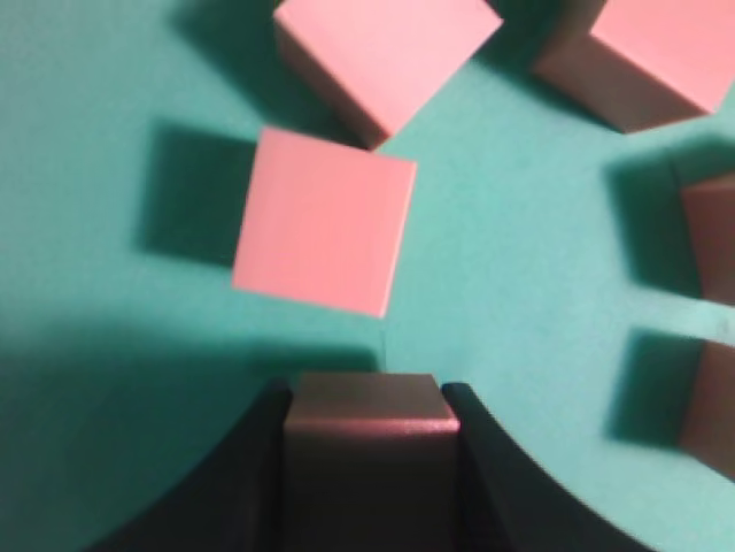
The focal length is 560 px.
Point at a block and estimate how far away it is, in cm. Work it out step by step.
Position in the image: (327, 204)
Edge pixels: (307, 301), (339, 145)
Apparent span = √((339 - 307)² + (301 - 145)²) = 159 px
Real span ≈ 2.9 cm
Distance = focal length × real span / apparent span = 560 × 2.9 / 159 = 10.2 cm
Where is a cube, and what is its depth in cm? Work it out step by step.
Position in the image: (371, 443)
Edge pixels: (283, 461), (454, 464)
Apparent span = √((454 - 283)² + (464 - 461)²) = 171 px
Real span ≈ 2.9 cm
Distance = focal length × real span / apparent span = 560 × 2.9 / 171 = 9.5 cm
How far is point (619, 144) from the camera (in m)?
0.14
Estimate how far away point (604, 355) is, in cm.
14.5
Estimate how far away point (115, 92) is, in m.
0.12
